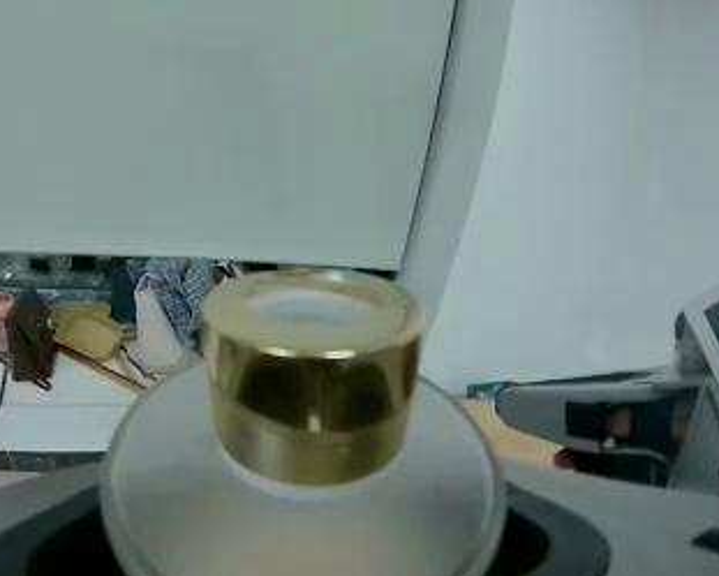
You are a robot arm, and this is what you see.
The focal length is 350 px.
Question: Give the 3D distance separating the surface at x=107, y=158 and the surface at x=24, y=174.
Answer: about 21.6 cm

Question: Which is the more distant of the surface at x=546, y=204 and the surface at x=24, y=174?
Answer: the surface at x=546, y=204

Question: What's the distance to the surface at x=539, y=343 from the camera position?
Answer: about 153.2 cm

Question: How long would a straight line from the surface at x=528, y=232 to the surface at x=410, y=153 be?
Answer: about 49.7 cm

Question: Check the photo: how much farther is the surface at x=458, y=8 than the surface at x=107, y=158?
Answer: about 33.7 cm

